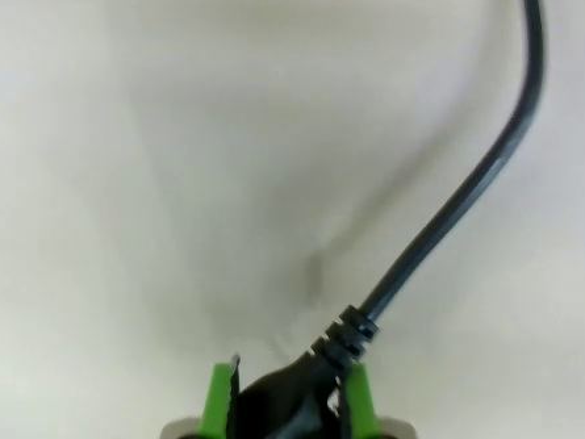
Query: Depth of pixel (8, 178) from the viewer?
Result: 17.9cm
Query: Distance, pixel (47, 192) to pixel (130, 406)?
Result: 11.1cm
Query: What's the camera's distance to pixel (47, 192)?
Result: 17.9cm
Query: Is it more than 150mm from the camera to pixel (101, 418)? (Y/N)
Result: Y
